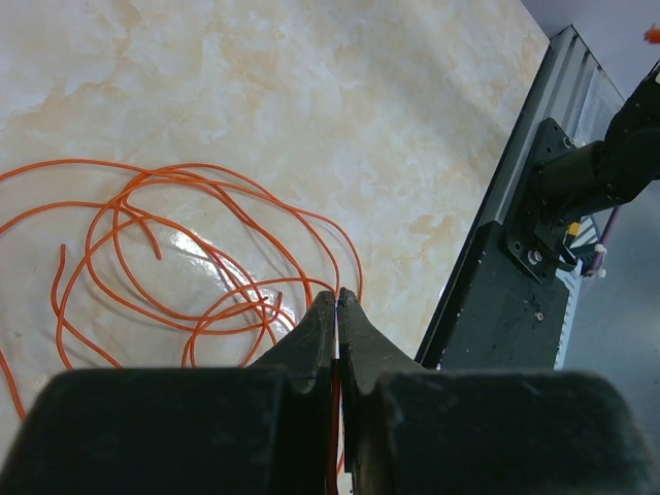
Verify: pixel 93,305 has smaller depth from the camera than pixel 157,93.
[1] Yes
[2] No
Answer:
1
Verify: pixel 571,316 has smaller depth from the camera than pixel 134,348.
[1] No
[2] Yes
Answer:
1
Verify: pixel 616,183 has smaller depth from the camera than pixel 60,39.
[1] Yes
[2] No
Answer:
2
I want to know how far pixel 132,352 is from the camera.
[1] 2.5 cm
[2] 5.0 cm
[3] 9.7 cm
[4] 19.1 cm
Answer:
4
